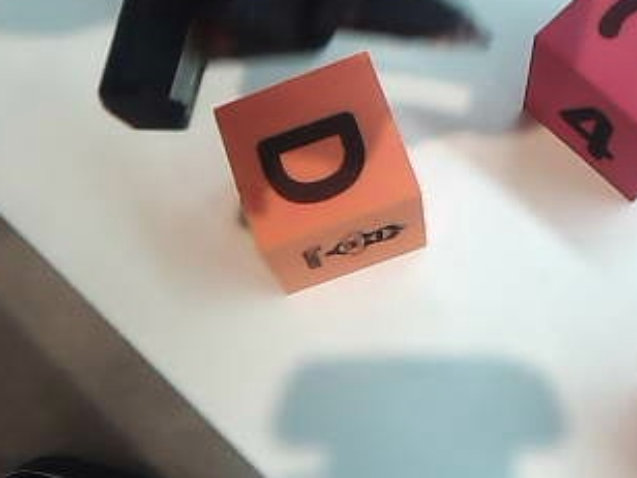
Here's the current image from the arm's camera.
The surface at column 205, row 348 has a depth from the camera of 32 cm.
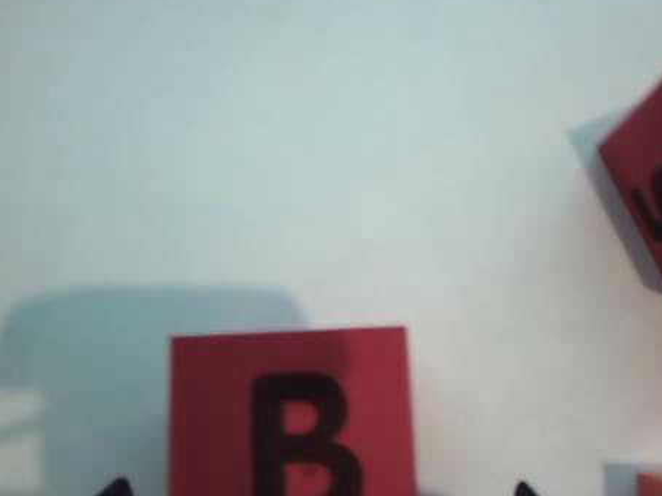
The surface at column 633, row 201 has a depth from the camera of 19 cm.
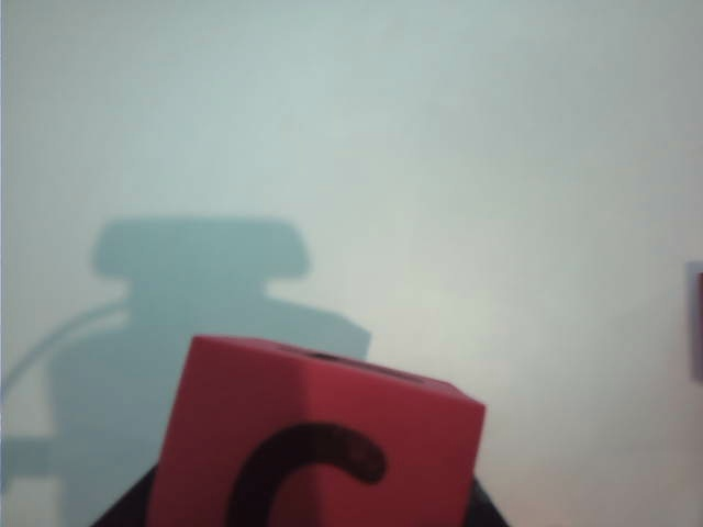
The surface at column 622, row 123 has a depth from the camera of 22 cm.
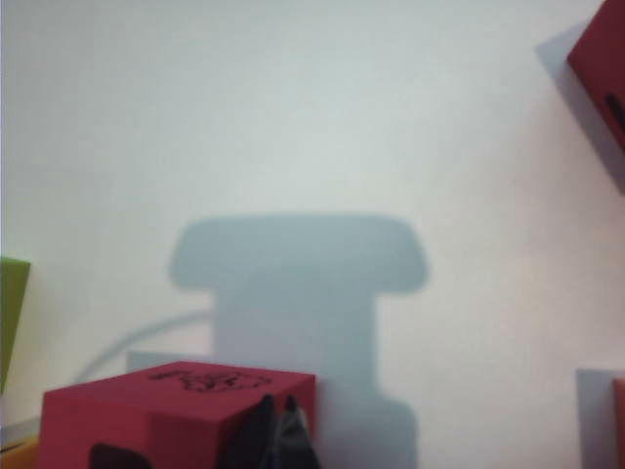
The surface at column 154, row 106 has a depth from the camera of 17 cm.
